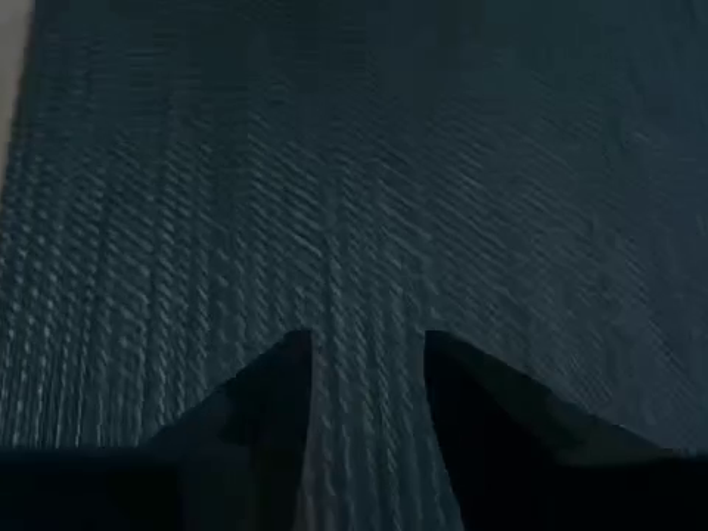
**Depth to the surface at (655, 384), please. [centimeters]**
17.5 cm, roughly.

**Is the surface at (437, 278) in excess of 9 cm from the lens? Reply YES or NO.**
YES

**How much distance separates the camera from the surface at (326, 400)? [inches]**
Maybe 6.4 in.

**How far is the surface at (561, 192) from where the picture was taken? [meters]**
It's 0.205 m away.

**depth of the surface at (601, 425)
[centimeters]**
I'd estimate 6.7 cm.

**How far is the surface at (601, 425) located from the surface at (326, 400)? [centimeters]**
Just about 10.7 cm.

